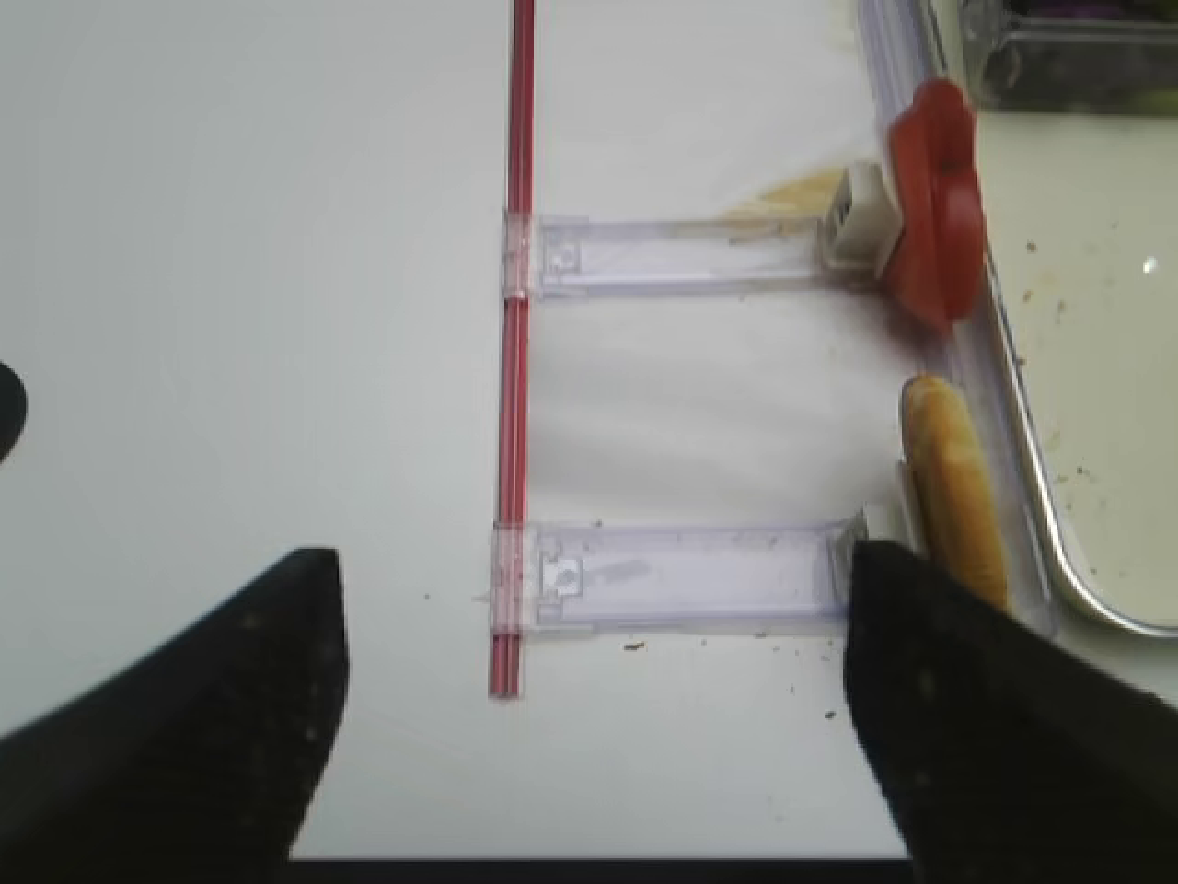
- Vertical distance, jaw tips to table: 197 millimeters
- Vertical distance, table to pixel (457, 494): 0 millimeters
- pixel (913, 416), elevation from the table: 57 millimeters
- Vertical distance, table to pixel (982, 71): 19 millimeters
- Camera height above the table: 318 millimeters
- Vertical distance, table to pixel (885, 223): 37 millimeters
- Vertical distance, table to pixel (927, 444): 64 millimeters
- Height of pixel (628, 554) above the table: 0 millimeters
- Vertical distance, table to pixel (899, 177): 53 millimeters
